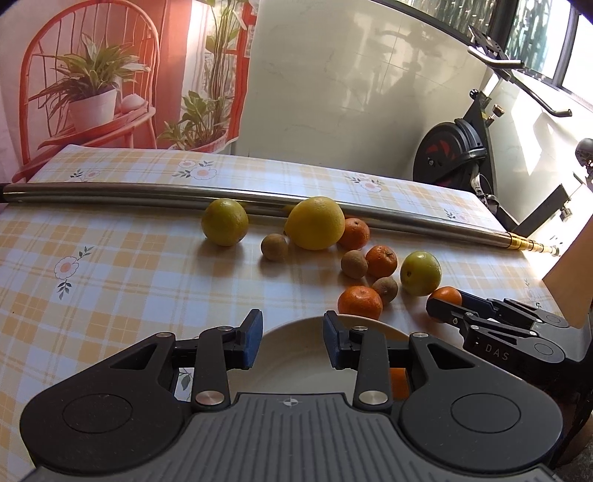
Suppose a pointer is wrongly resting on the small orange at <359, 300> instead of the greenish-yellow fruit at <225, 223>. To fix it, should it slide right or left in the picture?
left

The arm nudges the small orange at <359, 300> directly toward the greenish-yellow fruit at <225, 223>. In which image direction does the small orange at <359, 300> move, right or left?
left

